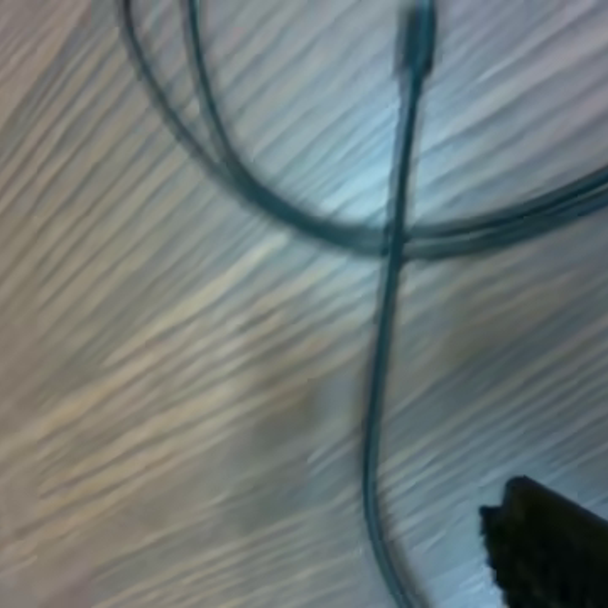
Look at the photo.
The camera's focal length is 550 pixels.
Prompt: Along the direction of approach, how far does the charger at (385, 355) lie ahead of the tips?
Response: I'd say 10 cm.

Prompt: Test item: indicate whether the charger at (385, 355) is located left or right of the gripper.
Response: Right, that's it.

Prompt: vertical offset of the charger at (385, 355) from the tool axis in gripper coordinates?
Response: You'd move 3 cm down.

